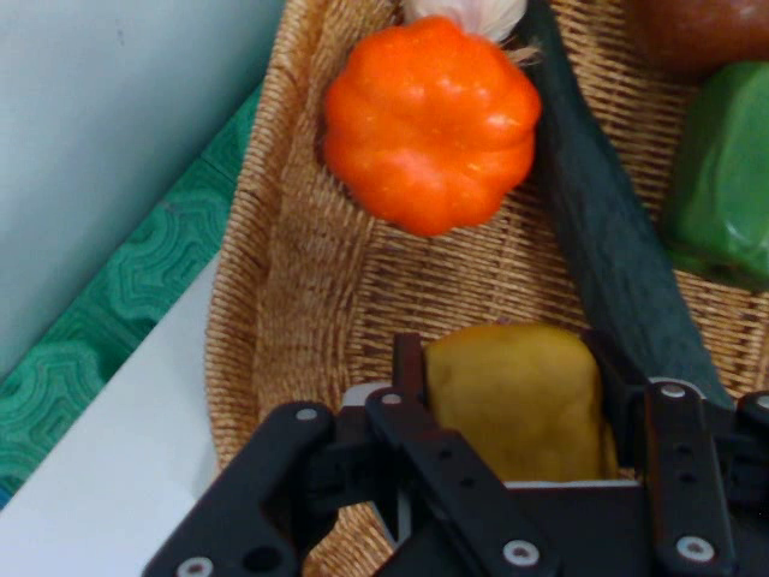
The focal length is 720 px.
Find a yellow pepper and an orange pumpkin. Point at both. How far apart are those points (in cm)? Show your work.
Yellow pepper: at (516, 397), depth ≈ 16.5 cm
Orange pumpkin: at (431, 120), depth ≈ 27.6 cm
Difference in the image plane ≈ 8.9 cm
Depth difference = 27.6 - 16.5 = 11.1 cm
Straight-line distance = sqrt(difference in the image plane^2 + depth difference^2) = sqrt(8.9^2 + 11.1^2) = 14.2 cm
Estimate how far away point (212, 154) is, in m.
0.565
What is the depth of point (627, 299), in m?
0.270
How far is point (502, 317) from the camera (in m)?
0.319
